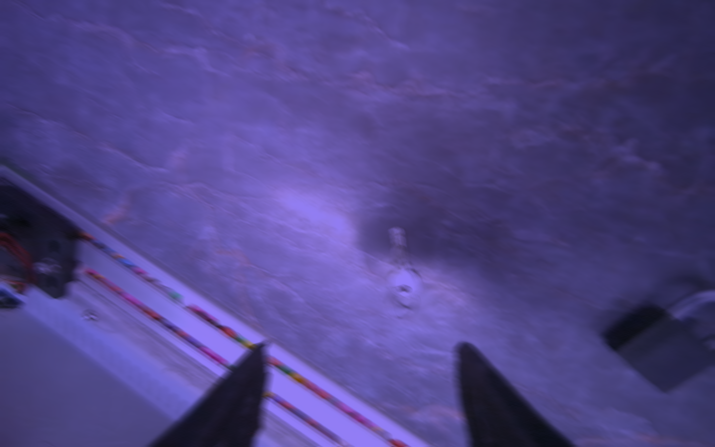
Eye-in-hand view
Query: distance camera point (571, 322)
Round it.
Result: 13 cm.
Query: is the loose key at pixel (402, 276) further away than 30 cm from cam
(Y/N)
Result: N.
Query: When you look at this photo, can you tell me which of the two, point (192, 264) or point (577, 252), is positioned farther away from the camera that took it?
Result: Point (192, 264).
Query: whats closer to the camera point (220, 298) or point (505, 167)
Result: Point (505, 167).
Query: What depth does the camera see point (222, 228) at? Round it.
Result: 17 cm.
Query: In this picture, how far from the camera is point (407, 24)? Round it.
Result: 12 cm.
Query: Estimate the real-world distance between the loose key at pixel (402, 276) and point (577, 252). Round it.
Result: 9 cm.
